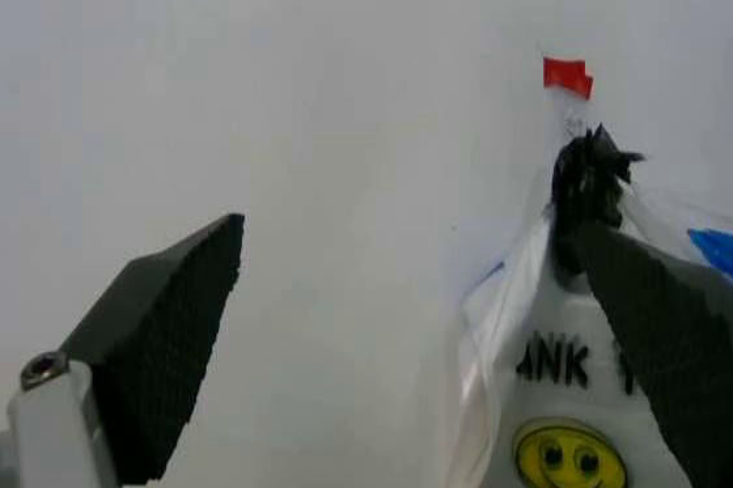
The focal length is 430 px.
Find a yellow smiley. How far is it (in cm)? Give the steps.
Location: (568, 462)
Endpoints: (516, 463), (623, 463)
Size in the image = 623 - 516 = 107 px
Real size ≈ 11.0 cm
Distance from the camera = focal length · real size / size in the image = 430 · 11.0 / 107 = 44.2 cm
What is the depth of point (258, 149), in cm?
44.8
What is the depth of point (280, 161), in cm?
45.1
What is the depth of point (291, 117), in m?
0.45
